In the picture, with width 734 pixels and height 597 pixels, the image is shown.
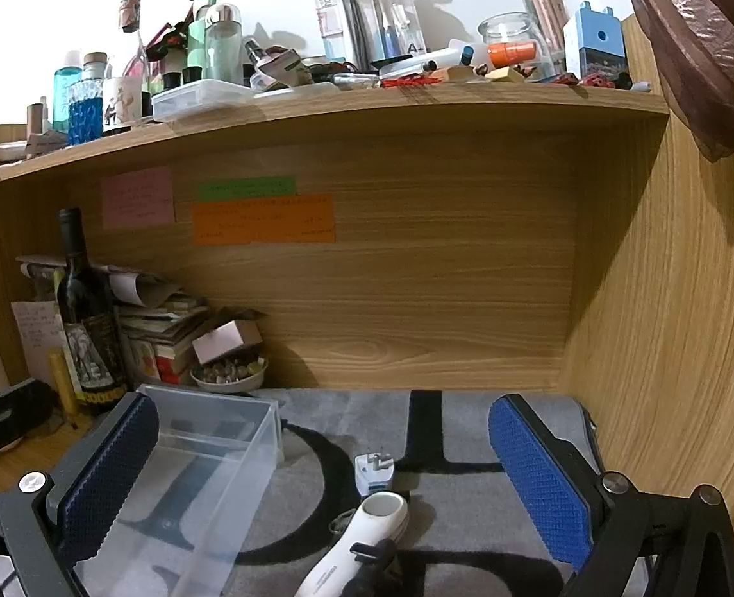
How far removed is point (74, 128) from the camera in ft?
1.013

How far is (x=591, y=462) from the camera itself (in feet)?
1.131

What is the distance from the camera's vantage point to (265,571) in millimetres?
254

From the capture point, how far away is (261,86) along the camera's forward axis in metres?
0.276

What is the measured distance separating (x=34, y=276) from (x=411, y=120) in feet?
1.755

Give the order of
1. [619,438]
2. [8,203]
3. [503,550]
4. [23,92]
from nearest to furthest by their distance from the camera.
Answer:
[503,550], [619,438], [8,203], [23,92]

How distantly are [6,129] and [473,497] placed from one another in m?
0.756

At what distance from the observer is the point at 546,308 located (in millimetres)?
492

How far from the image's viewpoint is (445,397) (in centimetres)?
48.4

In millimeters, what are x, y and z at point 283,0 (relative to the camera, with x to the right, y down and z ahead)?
(-103, -410, 424)

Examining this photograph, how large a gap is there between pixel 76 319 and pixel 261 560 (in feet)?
1.095

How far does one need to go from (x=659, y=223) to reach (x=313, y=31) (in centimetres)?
46.1

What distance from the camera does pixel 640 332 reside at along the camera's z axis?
0.297 m

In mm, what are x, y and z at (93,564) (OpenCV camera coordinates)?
(-223, 232, 219)

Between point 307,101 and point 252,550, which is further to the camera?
point 252,550

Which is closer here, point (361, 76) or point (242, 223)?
point (361, 76)

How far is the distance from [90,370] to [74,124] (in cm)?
28.8

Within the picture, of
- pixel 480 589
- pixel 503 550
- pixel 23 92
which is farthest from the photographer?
pixel 23 92

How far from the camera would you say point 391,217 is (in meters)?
0.485

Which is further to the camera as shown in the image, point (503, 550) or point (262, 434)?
point (262, 434)

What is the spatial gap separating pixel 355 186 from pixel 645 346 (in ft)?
1.220

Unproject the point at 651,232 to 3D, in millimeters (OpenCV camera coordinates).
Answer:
(249, -54, 275)

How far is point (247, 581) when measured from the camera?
24.2 centimetres
